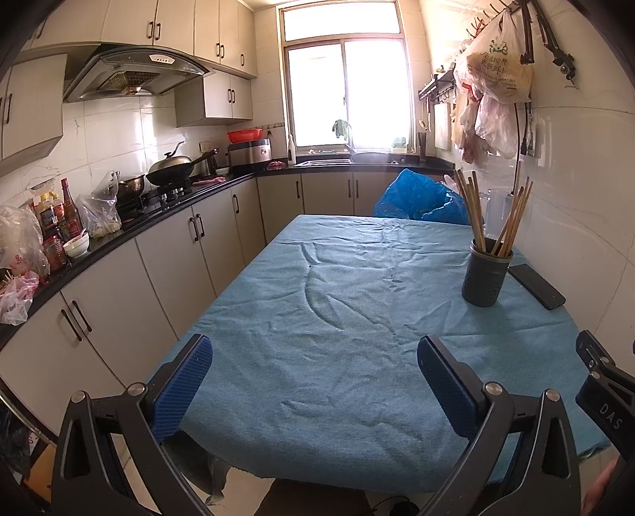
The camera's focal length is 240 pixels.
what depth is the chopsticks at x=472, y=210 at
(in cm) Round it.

around 34 cm

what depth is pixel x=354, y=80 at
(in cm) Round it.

around 173 cm

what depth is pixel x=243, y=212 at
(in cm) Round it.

around 163 cm

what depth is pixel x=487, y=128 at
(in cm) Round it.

around 62 cm

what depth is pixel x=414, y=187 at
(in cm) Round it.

around 92 cm

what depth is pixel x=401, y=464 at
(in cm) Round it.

around 16 cm

